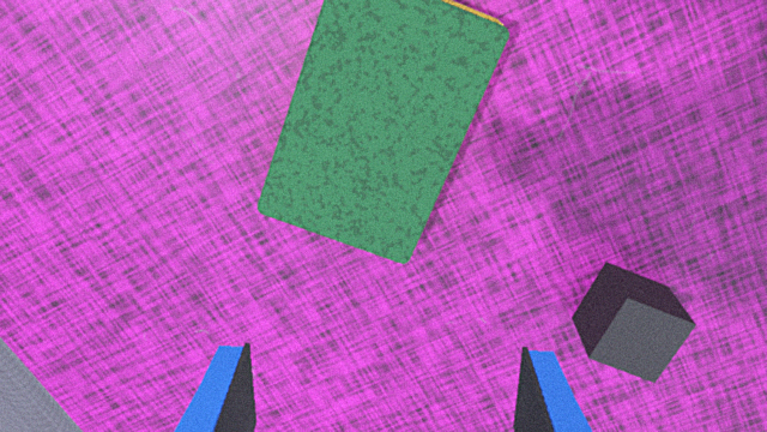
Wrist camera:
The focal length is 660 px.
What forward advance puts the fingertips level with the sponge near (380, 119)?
6.8 inches.
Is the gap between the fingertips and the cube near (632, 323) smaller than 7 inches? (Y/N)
N.
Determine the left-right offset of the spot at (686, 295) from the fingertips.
Right: 5.7 inches.
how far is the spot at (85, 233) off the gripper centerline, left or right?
Left: 5.8 inches.
